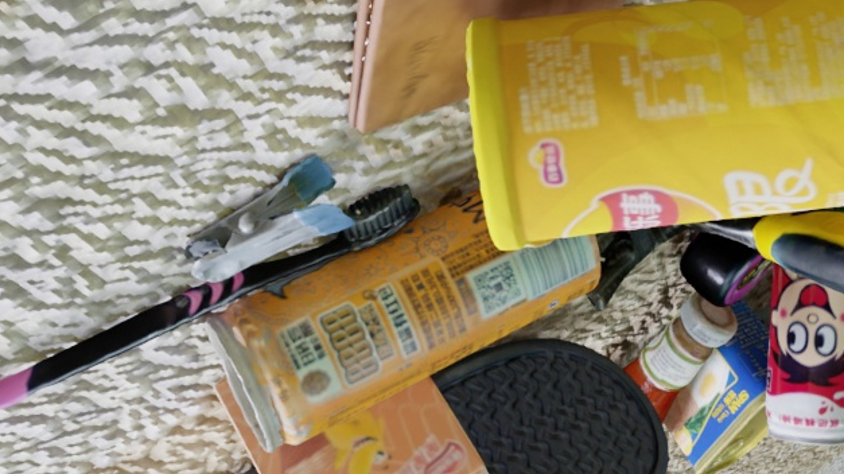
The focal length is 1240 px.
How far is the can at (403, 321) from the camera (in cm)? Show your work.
Opposite edges: (243, 416), (597, 239)
Physical size ≈ 15.4 cm
Size in the image = √((597 - 243)² + (416 - 239)²) = 396 px
Depth = focal length × physical size / size in the image = 1240 × 15.4 / 396 = 48.2 cm
